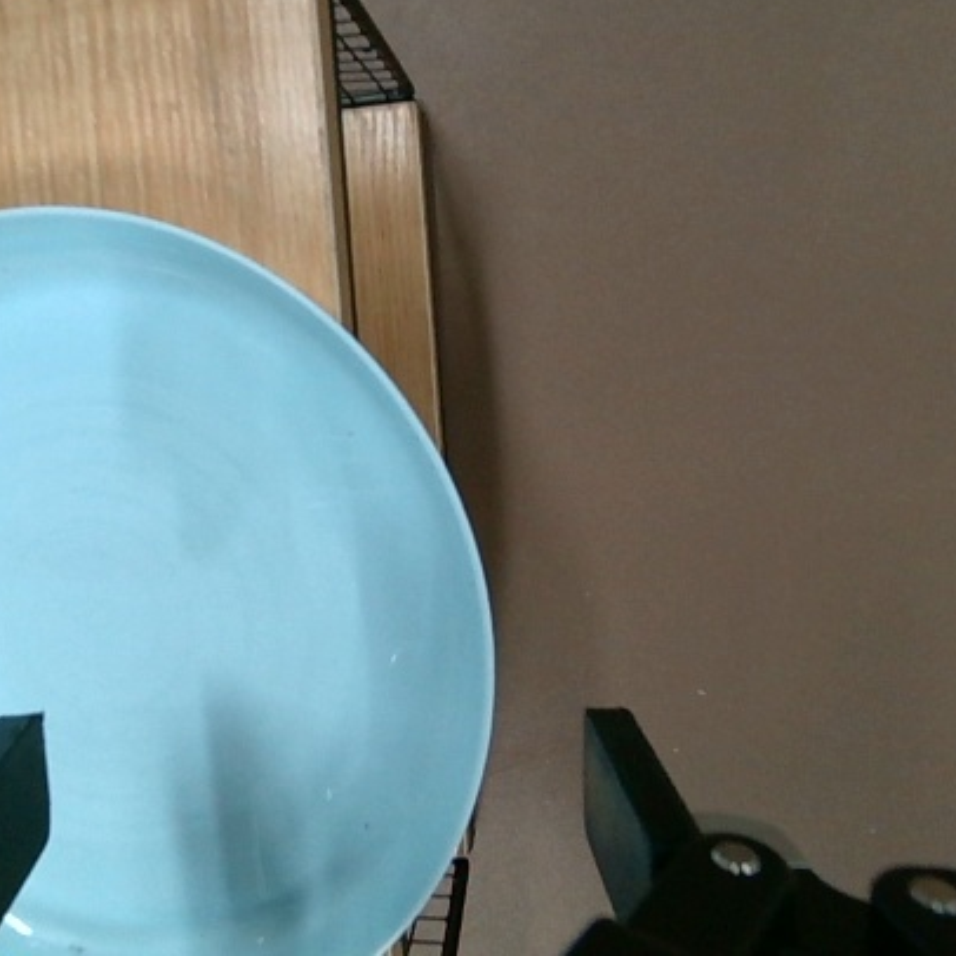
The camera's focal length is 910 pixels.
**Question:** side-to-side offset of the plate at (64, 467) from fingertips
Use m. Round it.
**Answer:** Left: 0.06 meters.

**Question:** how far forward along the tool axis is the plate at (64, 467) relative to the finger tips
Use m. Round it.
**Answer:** 0.05 meters.

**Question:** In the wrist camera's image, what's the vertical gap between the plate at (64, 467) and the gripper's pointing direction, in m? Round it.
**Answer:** Up: 0.04 meters.

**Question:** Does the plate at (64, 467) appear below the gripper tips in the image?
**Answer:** No.

